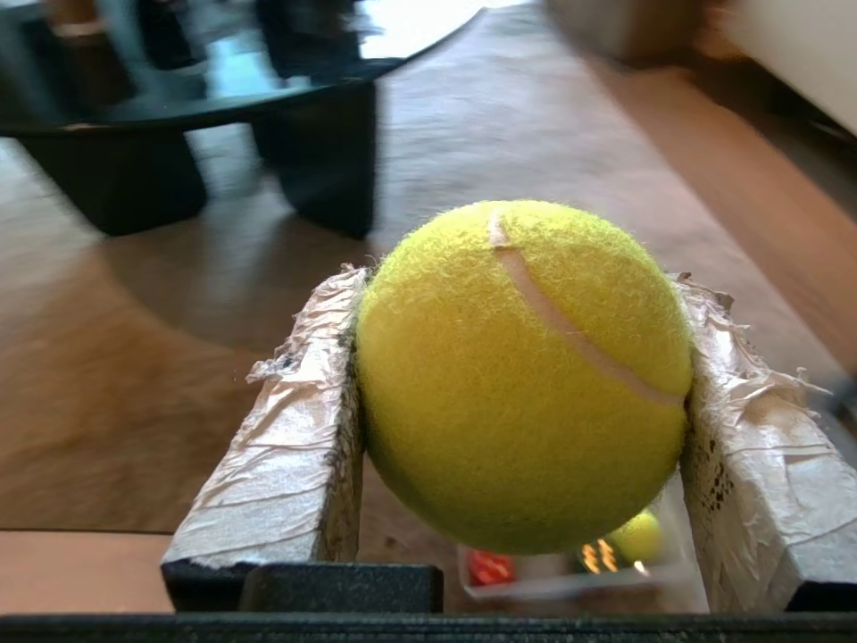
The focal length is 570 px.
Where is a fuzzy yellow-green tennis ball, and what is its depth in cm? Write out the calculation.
Pixel: (644, 541)
Edge pixels: (621, 554), (660, 526)
Apparent span = √((660 − 621)² + (554 − 526)²) = 48 px
Physical span ≈ 5.9 cm
Depth = focal length × physical span ÷ apparent span = 570 × 5.9 ÷ 48 = 70.1 cm
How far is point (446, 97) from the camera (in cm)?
152.0
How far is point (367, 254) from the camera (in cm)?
111.5
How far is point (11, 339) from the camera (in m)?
0.978
